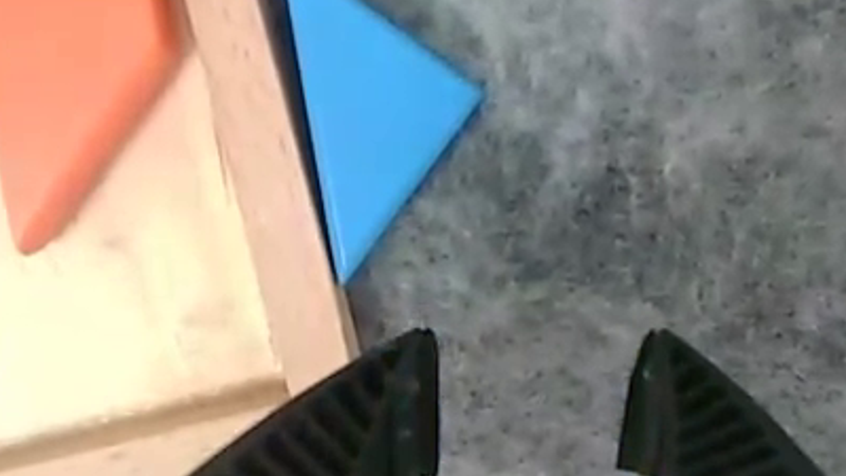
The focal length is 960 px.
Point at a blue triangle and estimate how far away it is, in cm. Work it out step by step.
Position in the image: (366, 106)
Endpoints: (308, 115), (477, 85)
Size in pixels = sqrt((477 - 308)^2 + (115 - 85)^2) = 172 px
Real size ≈ 2.5 cm
Distance from the camera = focal length * real size / size in pixels = 960 * 2.5 / 172 = 14.0 cm
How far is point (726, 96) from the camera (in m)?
0.145
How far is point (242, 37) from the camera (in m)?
0.135
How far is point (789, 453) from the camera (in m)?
0.104
